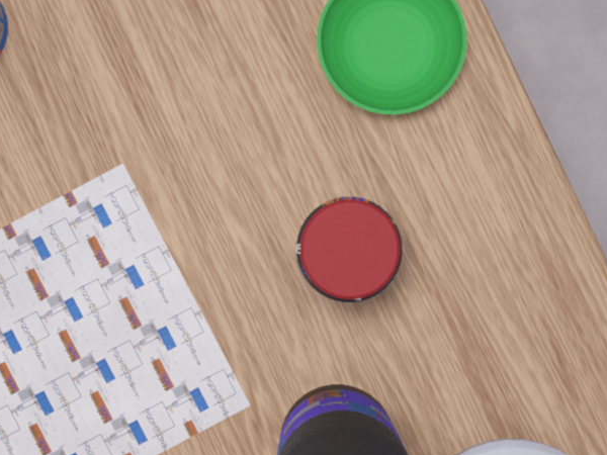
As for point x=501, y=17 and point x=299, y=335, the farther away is point x=501, y=17.
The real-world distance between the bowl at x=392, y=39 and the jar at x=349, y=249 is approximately 8.4 inches.
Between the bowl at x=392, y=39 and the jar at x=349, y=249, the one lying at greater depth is the bowl.
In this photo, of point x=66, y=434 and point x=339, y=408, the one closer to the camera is point x=339, y=408.
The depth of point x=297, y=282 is 36.9 inches.
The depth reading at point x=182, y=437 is 36.8 inches.
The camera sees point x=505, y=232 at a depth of 36.9 inches.
